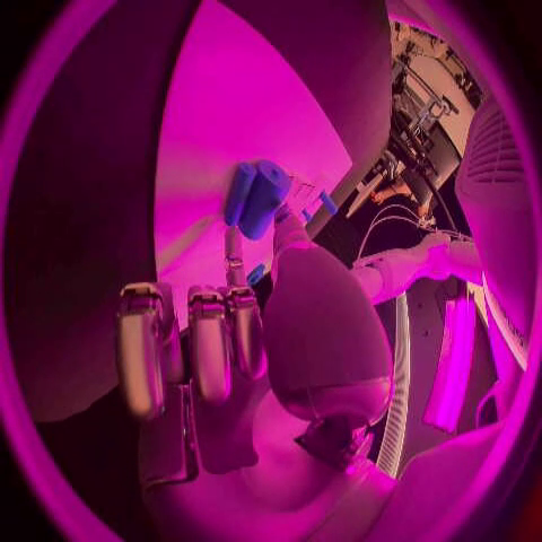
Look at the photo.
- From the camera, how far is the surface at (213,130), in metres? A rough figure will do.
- Approximately 0.08 m.
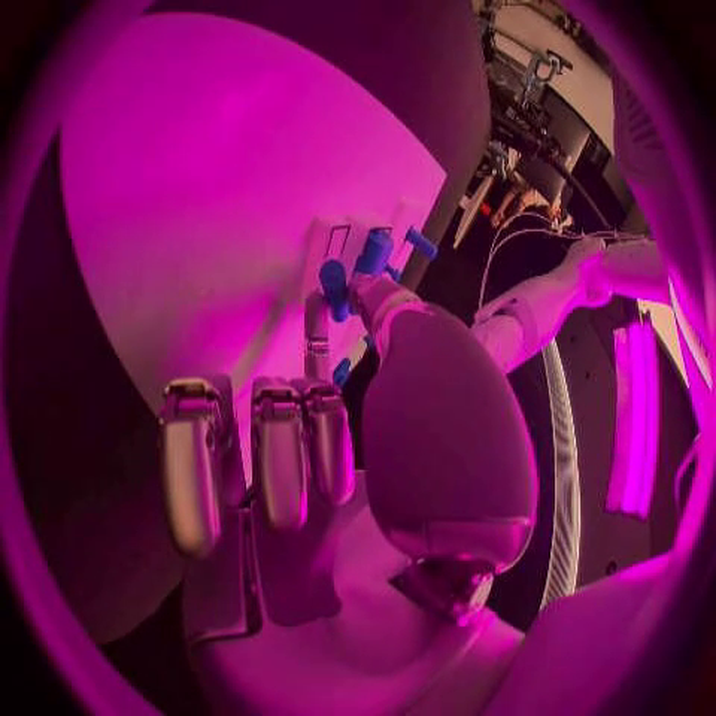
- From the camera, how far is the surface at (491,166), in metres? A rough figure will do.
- Approximately 0.93 m.
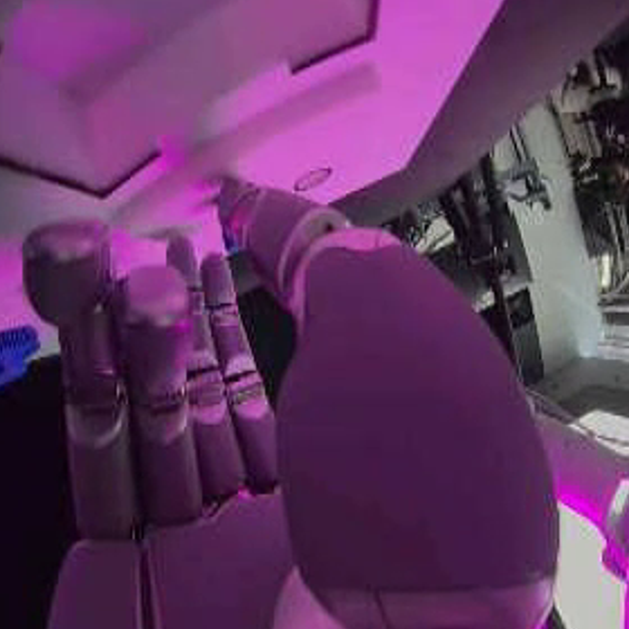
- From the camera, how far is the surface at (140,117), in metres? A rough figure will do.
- Approximately 0.05 m.
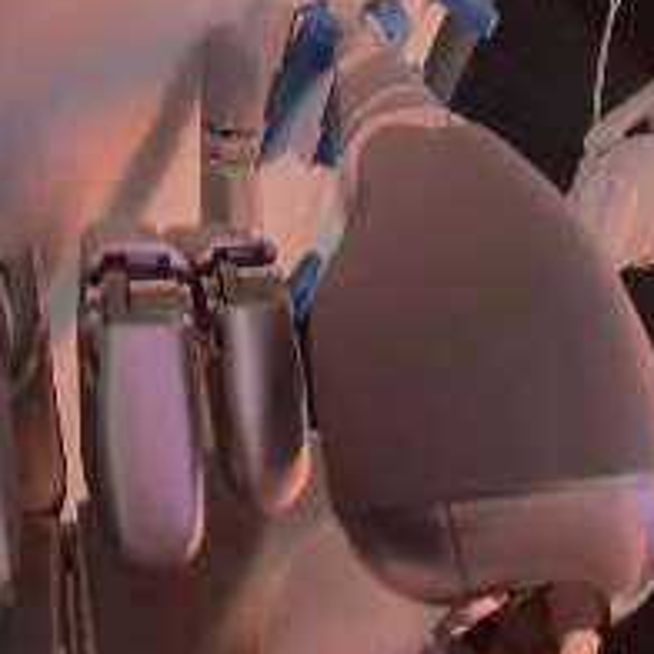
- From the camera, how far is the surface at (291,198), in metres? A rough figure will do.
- Approximately 0.25 m.
